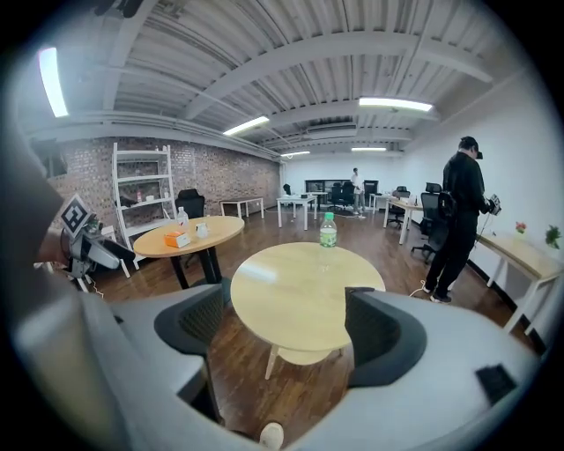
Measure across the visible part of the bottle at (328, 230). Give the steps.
Actual size: about 12.5 cm
Endpoints: (328, 212), (328, 247)
Apparent size = 247 - 212 = 35 px
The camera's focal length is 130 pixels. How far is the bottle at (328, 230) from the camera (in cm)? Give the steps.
Distance = focal length * actual size / apparent size = 130 * 12.5 / 35 = 46.4 cm
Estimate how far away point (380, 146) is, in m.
4.26
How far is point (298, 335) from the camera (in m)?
0.27
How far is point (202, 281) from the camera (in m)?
1.41
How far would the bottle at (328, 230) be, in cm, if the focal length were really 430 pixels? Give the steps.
Distance = focal length * actual size / apparent size = 430 * 12.5 / 35 = 153.6 cm
